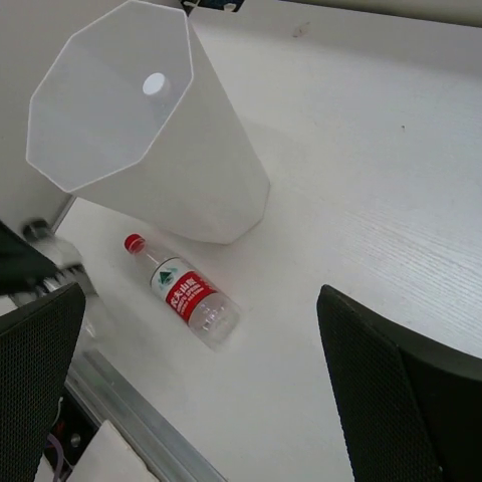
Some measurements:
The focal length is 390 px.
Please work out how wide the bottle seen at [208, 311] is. That'd be about 6.4 centimetres.
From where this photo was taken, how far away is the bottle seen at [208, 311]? Approximately 54.4 centimetres.
